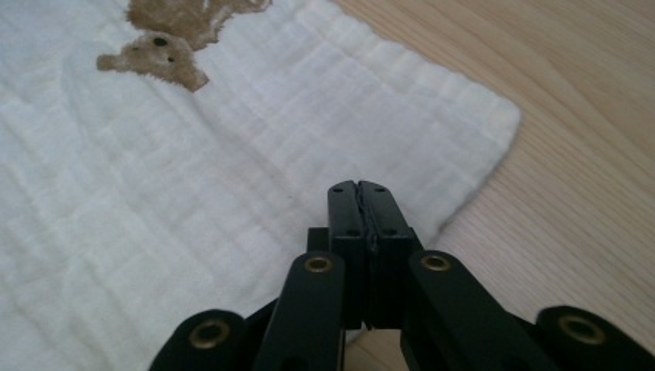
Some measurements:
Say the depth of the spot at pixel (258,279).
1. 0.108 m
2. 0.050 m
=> 1
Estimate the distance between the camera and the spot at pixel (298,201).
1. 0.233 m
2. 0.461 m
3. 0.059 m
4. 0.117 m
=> 4
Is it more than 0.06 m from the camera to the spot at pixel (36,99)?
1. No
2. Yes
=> 2
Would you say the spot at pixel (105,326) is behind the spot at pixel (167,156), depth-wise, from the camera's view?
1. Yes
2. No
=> 2
